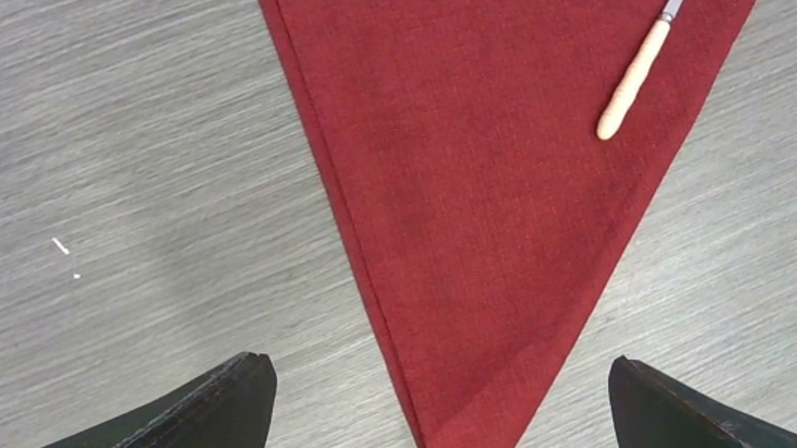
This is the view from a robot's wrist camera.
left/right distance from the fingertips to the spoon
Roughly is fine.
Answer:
10 cm to the right
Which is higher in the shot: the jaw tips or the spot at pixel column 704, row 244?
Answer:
the spot at pixel column 704, row 244
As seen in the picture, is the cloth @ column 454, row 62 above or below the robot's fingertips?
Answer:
above
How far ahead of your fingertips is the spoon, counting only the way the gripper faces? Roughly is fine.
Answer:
22 cm
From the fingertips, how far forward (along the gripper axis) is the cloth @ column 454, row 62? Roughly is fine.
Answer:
23 cm
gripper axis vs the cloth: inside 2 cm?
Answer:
no
